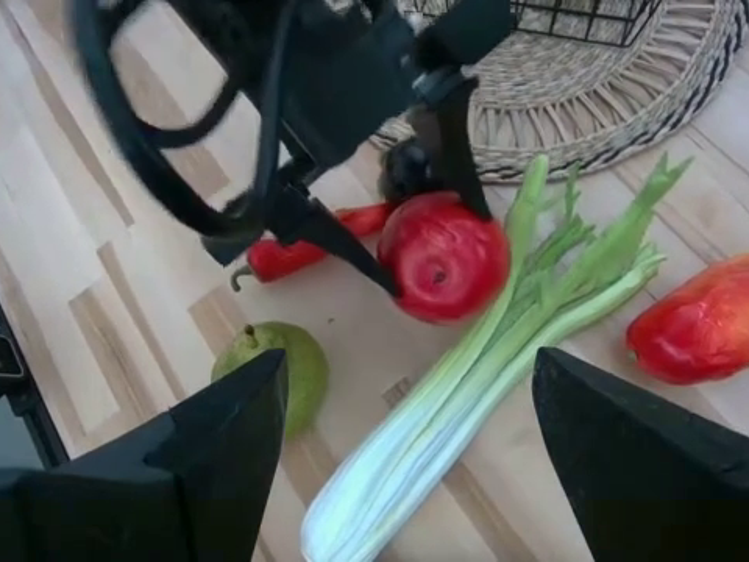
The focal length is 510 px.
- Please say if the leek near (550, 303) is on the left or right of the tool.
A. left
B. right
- B
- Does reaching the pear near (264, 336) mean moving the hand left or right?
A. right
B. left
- B
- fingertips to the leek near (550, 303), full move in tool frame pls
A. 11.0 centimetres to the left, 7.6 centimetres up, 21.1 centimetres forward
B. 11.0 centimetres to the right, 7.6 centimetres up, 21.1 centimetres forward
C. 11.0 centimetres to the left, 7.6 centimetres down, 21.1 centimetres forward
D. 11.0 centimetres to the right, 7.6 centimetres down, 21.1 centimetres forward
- D
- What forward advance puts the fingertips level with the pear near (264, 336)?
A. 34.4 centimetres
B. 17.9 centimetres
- B
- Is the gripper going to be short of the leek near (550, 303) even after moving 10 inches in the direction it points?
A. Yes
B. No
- B
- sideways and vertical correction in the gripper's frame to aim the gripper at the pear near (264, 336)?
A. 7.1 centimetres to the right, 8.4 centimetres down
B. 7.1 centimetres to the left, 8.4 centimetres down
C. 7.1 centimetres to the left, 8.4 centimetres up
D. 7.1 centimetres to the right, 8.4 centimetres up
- B
